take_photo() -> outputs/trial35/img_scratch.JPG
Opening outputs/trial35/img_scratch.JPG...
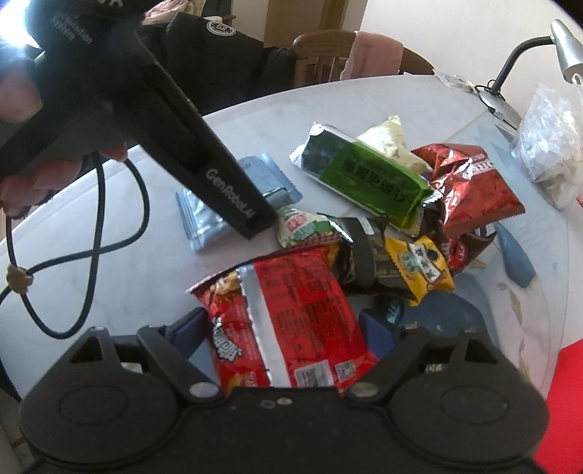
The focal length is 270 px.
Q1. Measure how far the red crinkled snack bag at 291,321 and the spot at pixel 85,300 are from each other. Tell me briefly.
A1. Close to 14.6 centimetres.

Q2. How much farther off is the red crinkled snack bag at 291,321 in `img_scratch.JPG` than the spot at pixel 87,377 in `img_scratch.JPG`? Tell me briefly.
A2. Approximately 7.1 centimetres.

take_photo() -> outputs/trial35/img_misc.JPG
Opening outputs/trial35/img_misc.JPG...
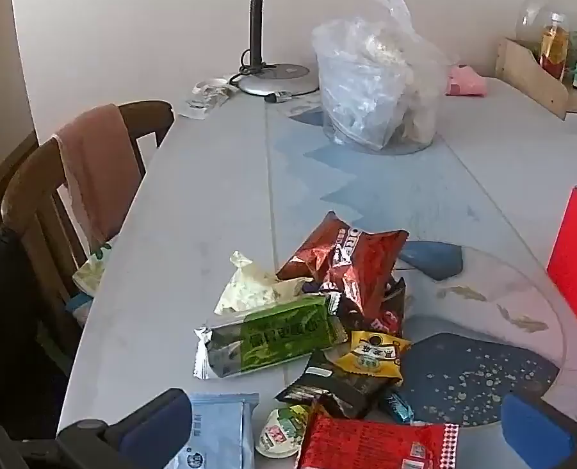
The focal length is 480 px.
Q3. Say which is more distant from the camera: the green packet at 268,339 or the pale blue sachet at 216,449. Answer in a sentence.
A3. I think the green packet.

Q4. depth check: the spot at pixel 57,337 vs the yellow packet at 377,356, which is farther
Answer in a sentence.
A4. That would be the spot at pixel 57,337.

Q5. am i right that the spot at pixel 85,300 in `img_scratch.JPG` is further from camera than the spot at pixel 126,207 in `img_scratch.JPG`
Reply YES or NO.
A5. NO

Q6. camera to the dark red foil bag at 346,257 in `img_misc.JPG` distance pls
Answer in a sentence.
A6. The camera is 38.8 centimetres from the dark red foil bag at 346,257 in `img_misc.JPG`.

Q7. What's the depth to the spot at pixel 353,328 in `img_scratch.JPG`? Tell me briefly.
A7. 12.3 centimetres or so.

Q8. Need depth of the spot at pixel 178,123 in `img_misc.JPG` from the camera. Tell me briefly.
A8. Close to 85.8 centimetres.

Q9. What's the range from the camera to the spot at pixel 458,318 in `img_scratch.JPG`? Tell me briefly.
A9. Roughly 18.3 centimetres from the viewpoint.

